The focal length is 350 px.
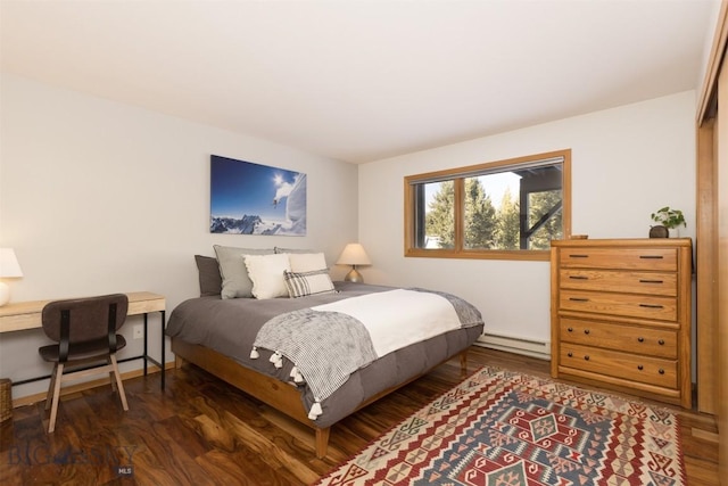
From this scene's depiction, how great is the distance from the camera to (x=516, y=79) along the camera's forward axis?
2.48 meters

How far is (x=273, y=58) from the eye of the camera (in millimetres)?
2203

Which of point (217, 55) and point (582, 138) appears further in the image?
point (582, 138)

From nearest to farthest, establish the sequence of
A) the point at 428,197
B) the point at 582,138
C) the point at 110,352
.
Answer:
the point at 110,352, the point at 582,138, the point at 428,197

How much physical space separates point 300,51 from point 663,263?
2.85 metres

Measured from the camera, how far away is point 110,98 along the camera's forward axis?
2807 mm

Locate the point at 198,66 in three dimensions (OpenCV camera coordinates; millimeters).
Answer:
(-1100, -1172, 2305)

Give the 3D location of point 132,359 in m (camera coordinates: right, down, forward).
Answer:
(-1.94, 0.97, 2.91)

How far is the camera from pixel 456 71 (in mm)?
2375

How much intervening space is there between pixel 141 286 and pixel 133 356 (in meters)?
0.60

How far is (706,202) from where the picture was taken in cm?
243

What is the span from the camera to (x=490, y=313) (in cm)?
377

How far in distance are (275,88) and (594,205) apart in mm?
2917

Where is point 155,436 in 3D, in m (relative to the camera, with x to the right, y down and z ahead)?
(-1.22, 1.13, 2.03)

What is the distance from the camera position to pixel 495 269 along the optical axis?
3.74 metres

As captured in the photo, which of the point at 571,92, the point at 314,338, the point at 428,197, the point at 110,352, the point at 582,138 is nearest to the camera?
the point at 314,338

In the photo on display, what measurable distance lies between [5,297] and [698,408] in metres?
4.62

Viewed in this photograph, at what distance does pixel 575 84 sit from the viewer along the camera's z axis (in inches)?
101

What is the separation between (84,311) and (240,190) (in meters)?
1.86

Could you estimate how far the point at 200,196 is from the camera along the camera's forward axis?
340cm

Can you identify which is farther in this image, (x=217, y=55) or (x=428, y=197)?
(x=428, y=197)

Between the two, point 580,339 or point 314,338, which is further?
point 580,339

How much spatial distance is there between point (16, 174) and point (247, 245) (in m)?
1.85
